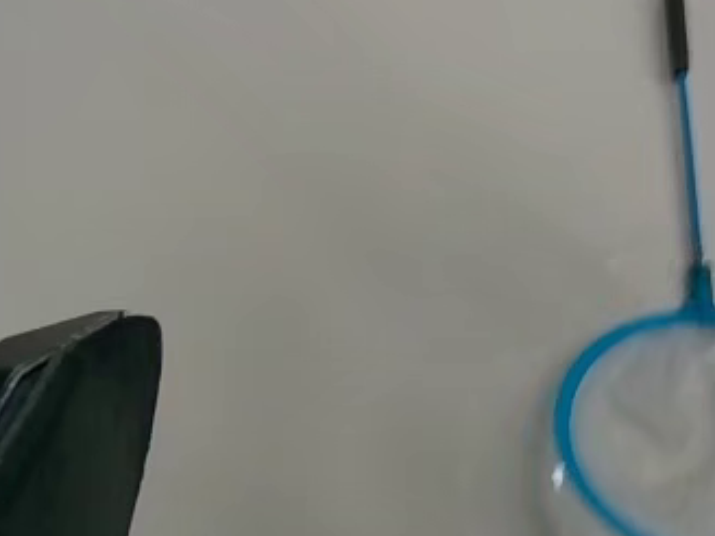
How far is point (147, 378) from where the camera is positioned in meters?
0.100

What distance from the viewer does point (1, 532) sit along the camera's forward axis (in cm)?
6.2

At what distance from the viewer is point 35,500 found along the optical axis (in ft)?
0.220

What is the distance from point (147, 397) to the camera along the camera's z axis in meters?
0.100
